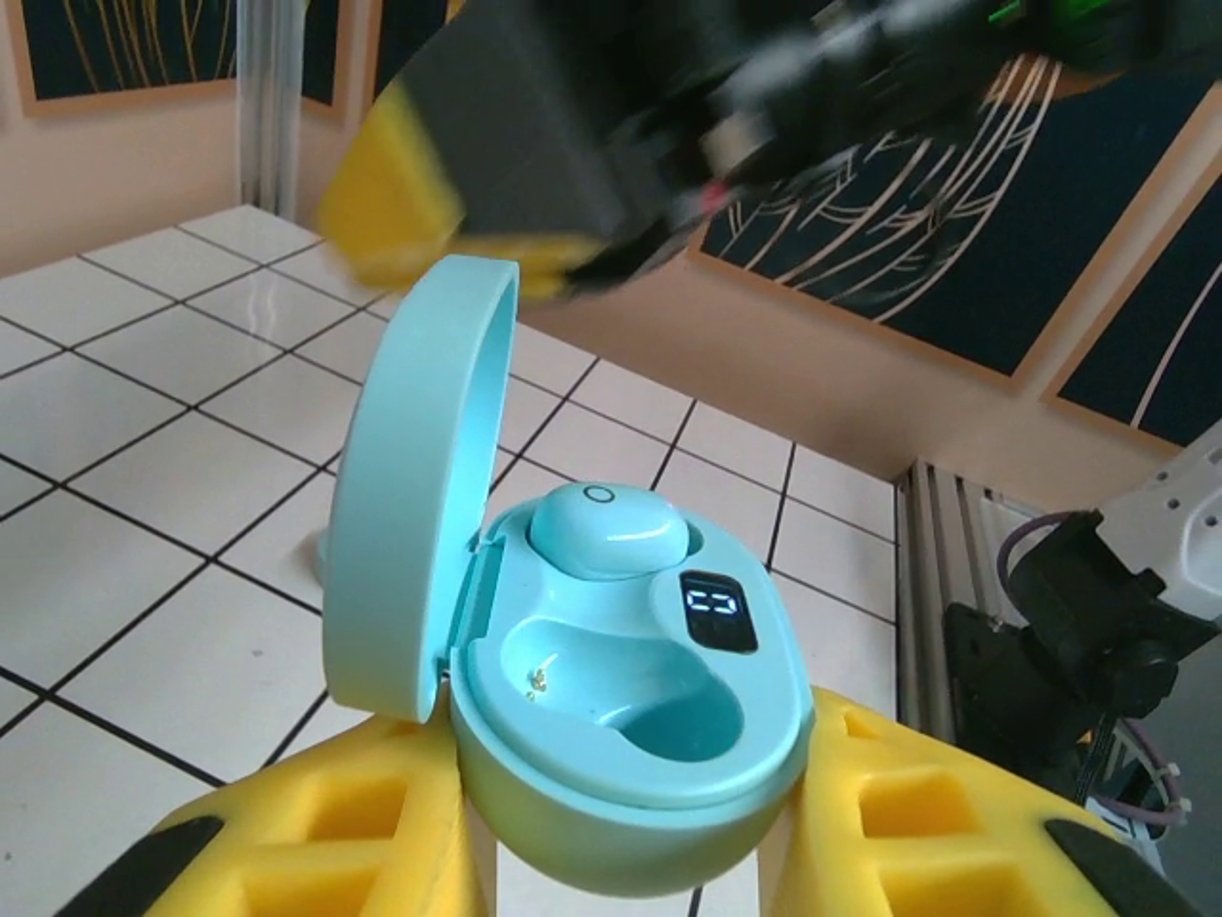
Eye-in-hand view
> If the earbud located at 604,533 is nudged a bit to the right in the camera view, does the horizontal gap between it and the lid shrink?
no
> Ignoring the half of the frame that the lid is in, which half remains to look at, right or left?
right
